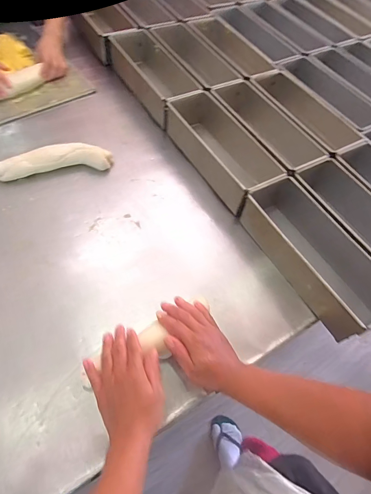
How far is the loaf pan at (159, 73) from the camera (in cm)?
87.9
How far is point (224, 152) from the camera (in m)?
0.708
